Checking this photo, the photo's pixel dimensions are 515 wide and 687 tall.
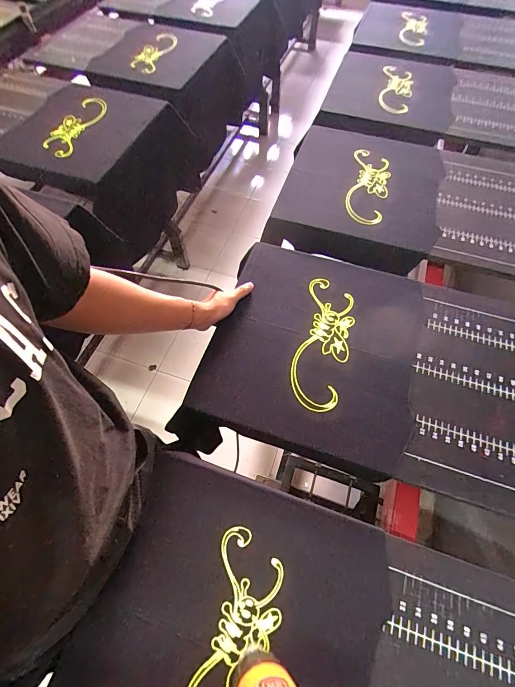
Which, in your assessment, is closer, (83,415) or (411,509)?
(83,415)

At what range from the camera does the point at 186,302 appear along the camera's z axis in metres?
0.604

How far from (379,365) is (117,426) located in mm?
449

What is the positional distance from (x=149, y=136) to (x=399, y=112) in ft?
2.943

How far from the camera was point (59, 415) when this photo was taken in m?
0.292

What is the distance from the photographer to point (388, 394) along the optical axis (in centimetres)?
60.1

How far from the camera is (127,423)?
1.455 feet

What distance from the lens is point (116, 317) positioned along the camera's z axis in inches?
19.59

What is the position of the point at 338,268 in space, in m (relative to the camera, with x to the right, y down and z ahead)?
(0.177, -0.163, 0.753)

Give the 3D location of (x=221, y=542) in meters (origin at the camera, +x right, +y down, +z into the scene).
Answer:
(-0.050, 0.279, 0.484)

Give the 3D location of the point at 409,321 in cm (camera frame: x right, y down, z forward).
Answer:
(29.7, -4.4, 67.6)

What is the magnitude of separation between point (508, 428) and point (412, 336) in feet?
0.697

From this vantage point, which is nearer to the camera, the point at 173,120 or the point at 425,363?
the point at 425,363

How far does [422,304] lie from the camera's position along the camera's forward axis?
2.286ft

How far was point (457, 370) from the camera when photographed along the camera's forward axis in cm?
62.0

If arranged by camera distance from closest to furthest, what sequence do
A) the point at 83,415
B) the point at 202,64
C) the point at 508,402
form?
the point at 83,415
the point at 508,402
the point at 202,64

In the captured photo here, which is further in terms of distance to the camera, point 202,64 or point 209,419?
point 202,64

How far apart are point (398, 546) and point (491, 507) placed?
0.164 m

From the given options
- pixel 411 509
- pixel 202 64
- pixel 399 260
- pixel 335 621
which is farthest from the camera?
pixel 202 64

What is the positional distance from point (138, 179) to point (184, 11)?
1.208m

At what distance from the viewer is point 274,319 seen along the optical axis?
66.7 cm

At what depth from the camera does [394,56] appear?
1291mm

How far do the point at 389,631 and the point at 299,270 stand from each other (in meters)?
0.607
